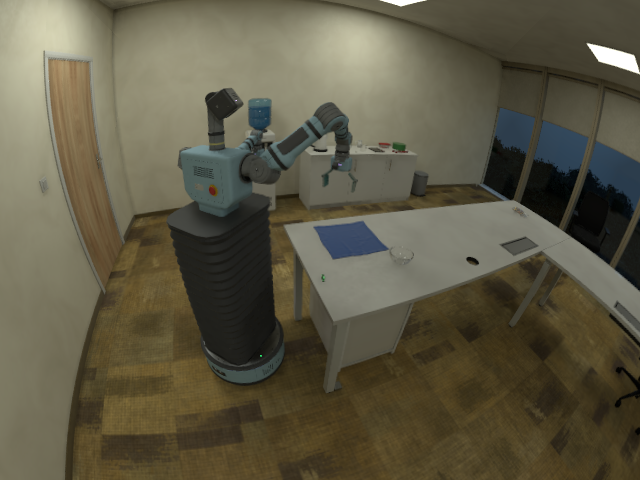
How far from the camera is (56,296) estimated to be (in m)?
1.17

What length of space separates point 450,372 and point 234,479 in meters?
1.47

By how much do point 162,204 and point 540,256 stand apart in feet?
16.61

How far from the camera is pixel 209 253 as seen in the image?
36.45 inches

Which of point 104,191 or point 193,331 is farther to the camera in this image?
point 104,191

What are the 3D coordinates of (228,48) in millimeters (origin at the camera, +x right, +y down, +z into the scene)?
(-1036, -2167, 2460)

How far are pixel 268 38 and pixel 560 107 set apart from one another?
4450 mm

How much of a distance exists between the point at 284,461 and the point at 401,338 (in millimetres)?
1153

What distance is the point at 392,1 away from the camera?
2.18m

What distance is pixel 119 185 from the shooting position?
2564mm

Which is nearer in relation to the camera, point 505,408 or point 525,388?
point 505,408

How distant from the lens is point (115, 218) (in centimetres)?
238.5

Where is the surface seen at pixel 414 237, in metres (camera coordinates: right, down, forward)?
(0.558, -0.015, 1.556)

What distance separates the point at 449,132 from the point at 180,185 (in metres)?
4.27

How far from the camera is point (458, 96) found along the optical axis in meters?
3.78

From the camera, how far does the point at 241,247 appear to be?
1.03 metres

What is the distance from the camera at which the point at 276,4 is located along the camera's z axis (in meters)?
2.33

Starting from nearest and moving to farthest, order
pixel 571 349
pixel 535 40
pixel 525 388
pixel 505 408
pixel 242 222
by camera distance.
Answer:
pixel 242 222 → pixel 505 408 → pixel 525 388 → pixel 571 349 → pixel 535 40

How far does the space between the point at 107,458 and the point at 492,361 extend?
8.451 feet

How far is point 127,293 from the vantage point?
6.418 ft

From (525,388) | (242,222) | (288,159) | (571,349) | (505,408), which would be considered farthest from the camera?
(571,349)

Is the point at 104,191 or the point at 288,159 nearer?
the point at 288,159

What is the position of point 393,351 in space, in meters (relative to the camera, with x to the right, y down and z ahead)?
(0.494, 0.750, 1.697)
